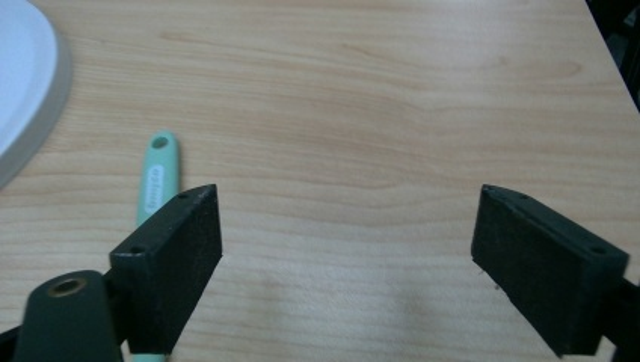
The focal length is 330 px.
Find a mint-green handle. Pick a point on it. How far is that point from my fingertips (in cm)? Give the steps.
Where the fingertips would meet: pixel (345, 199), depth ~ 11.2 cm
Mint-green handle: pixel (160, 169), depth ~ 15.1 cm
Ahead = object depth - fingertip depth = 15.1 - 11.2 = 3.9 cm
Right of the fingertips ~ -8.2 cm
Down from the fingertips ~ -1.2 cm
Distance = sqrt(ahead**2 + right**2 + down**2) = sqrt(3.9**2 + (-8.2)**2 + (-1.2)**2) = 9.2 cm
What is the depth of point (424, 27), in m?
0.209
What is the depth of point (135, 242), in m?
0.066
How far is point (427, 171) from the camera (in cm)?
15.7
